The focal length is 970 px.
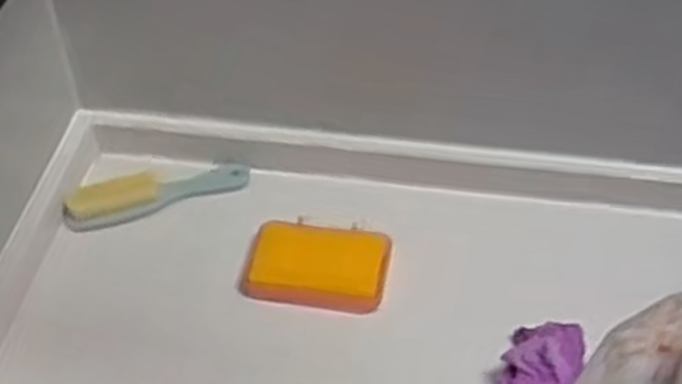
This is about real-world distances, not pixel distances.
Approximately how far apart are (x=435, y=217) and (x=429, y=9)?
0.612 feet

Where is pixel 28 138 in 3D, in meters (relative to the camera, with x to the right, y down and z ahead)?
(-0.289, -0.049, 0.886)

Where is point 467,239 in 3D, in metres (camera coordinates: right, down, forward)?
(0.116, 0.043, 0.894)

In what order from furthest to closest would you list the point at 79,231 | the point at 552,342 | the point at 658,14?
the point at 79,231 > the point at 658,14 > the point at 552,342

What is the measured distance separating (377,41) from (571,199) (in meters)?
0.221

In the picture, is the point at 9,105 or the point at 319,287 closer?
the point at 319,287

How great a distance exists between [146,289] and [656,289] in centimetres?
46.2

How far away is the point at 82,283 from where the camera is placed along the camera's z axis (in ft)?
2.790

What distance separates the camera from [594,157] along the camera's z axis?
2.726ft

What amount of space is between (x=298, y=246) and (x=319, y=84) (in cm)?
19.7

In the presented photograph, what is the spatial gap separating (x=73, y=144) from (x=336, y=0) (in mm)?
284

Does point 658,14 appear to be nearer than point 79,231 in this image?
Yes

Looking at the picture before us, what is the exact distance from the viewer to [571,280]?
0.893 m

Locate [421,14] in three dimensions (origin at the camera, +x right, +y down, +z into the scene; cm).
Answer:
(6.9, -15.3, 84.4)

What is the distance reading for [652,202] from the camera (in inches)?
33.02

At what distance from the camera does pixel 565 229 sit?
86.9 centimetres

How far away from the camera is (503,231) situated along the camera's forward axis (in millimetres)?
884

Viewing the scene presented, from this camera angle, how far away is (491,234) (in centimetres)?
88.8

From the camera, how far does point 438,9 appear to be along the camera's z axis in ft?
2.748

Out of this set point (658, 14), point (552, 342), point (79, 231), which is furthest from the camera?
point (79, 231)

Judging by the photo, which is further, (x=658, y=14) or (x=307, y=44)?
(x=307, y=44)

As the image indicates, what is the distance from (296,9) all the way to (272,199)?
6.94 inches

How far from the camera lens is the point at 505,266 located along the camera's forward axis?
90.2cm
